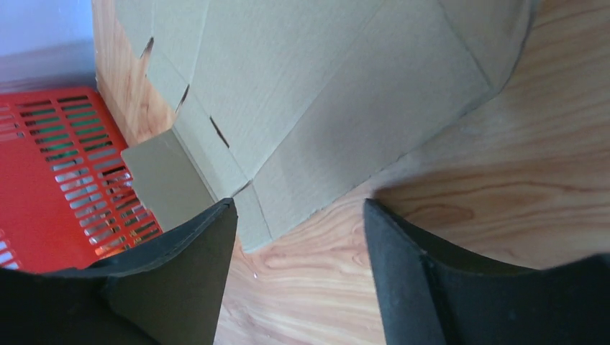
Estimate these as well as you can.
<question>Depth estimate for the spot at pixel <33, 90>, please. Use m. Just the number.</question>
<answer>0.473</answer>
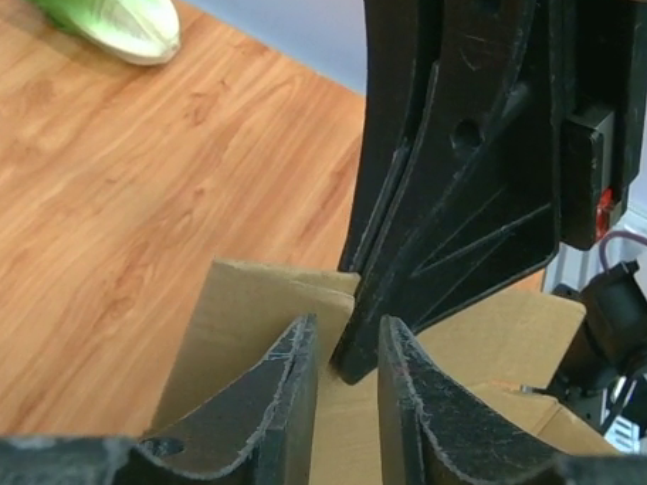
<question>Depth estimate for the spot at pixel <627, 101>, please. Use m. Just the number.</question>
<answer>0.156</answer>
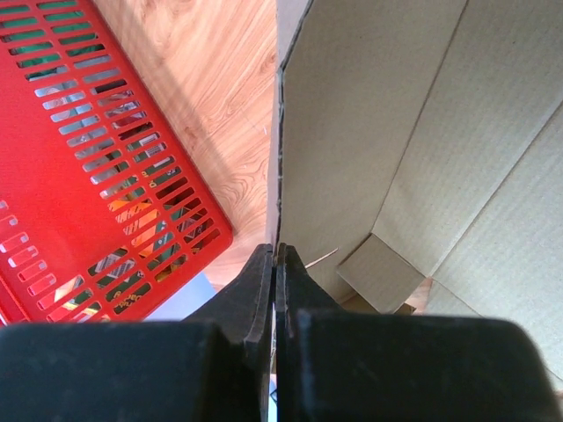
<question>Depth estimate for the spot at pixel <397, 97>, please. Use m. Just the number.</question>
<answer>0.174</answer>
